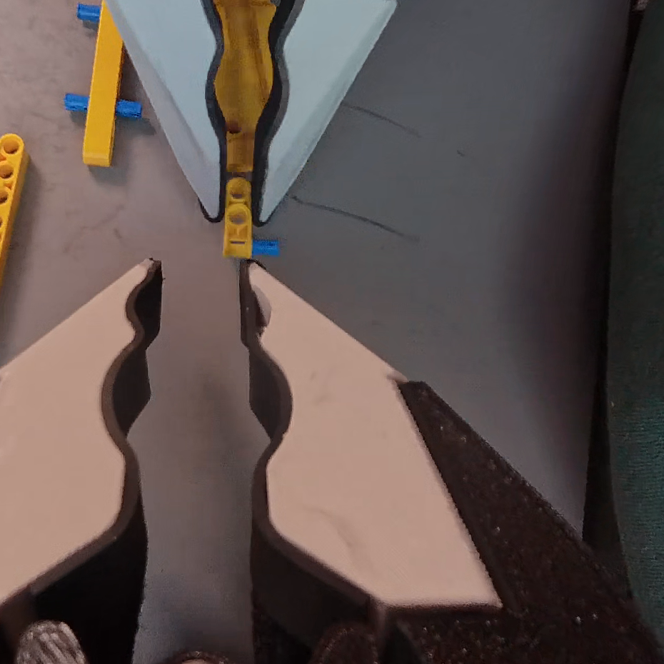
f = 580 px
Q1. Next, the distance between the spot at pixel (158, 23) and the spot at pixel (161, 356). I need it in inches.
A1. 3.5 in

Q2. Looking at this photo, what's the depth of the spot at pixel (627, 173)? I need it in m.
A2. 0.199 m

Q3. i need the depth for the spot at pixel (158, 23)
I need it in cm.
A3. 12.4 cm

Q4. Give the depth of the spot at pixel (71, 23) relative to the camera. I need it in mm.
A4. 175 mm

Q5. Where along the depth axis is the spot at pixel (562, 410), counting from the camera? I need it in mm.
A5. 199 mm

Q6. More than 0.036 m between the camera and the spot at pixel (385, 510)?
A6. Yes

